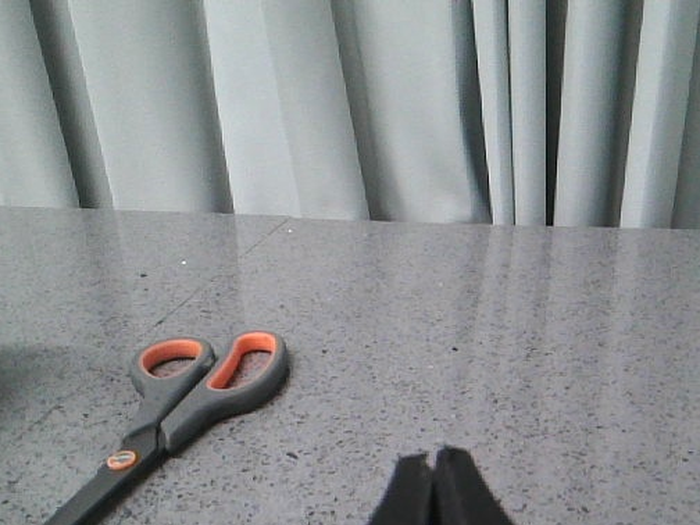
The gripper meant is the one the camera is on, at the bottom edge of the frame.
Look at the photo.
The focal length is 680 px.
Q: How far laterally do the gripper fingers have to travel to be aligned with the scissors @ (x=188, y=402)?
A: Maybe 11.0 cm left.
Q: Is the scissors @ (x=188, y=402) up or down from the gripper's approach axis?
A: Go down.
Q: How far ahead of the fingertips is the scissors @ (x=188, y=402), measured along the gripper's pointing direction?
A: I'd say 17.6 cm.
